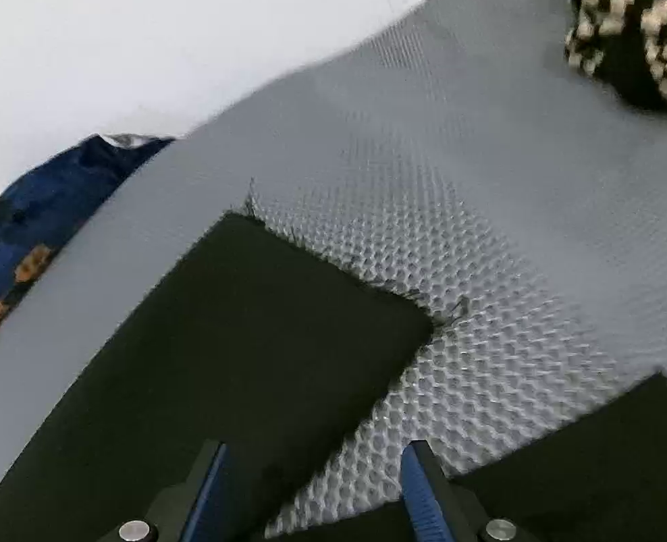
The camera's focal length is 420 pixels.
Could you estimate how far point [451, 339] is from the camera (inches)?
5.6 in
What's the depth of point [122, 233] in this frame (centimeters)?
33.3 cm
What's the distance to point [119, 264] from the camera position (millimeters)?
300 mm
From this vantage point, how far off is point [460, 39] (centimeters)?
36.6 cm
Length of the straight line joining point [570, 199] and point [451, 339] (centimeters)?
10.6 cm
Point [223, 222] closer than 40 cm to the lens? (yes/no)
yes
